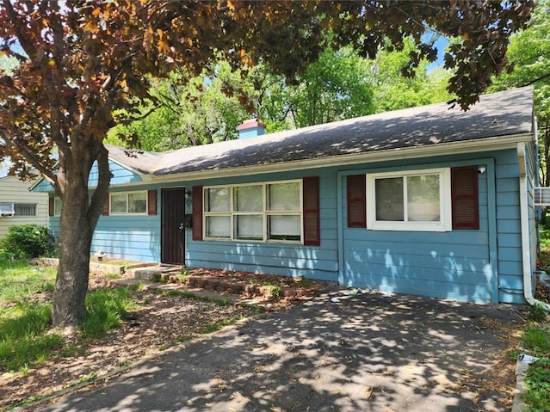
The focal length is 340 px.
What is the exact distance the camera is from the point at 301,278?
7.09m

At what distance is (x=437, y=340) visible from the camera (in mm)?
3934

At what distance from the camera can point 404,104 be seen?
20665 mm

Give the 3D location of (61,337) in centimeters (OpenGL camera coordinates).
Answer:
(-267, -165, -429)

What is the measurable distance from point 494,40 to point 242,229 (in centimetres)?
591

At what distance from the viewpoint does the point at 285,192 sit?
7.54m

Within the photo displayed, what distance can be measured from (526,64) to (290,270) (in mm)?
13820

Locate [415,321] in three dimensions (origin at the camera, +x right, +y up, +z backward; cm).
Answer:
(187, -154, -459)

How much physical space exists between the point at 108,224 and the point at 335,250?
322 inches

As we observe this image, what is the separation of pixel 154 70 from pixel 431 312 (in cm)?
487

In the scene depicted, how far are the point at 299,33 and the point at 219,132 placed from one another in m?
15.9

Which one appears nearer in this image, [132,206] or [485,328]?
[485,328]

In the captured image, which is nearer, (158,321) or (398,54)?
(158,321)

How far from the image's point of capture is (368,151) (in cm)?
589

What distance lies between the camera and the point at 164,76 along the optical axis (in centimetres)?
414

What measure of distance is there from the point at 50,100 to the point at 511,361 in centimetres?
567

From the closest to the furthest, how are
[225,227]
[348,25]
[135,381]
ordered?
[135,381], [348,25], [225,227]

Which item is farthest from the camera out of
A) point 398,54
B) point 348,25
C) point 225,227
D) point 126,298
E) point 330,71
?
point 398,54

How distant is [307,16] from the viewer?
5290 mm

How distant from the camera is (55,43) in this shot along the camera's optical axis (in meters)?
4.26

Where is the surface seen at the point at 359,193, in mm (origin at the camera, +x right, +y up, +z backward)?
(1576, 241, -6416)

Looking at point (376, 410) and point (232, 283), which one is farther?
point (232, 283)

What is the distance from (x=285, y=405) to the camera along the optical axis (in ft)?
8.90
